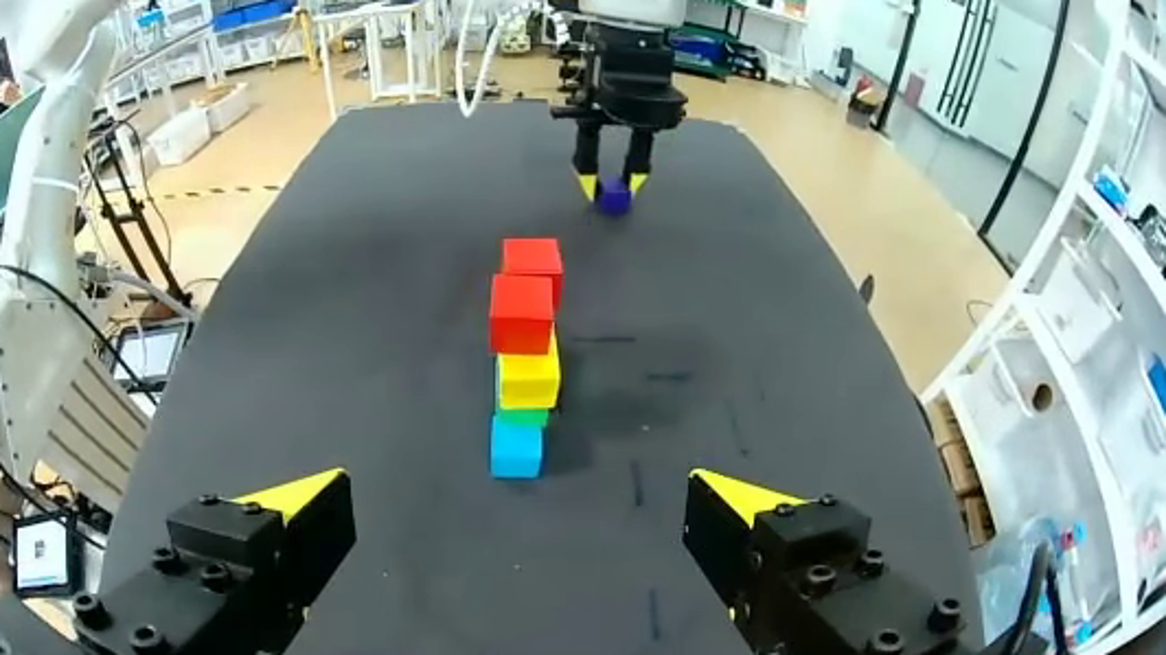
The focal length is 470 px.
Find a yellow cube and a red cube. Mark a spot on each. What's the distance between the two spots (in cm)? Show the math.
Yellow cube: pixel (529, 380), depth ≈ 23.5 cm
Red cube: pixel (518, 314), depth ≈ 22.4 cm
Difference in the image plane ≈ 3.4 cm
Depth difference = 23.5 − 22.4 = 1.1 cm
Straight-line distance = √(difference in the image plane² + depth difference²) = √(3.4² + 1.1²) = 3.6 cm
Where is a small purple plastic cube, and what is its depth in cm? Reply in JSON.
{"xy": [616, 198], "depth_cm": 47.7}
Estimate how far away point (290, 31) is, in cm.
322.8
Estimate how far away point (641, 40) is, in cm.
34.3
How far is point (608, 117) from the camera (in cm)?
41.1
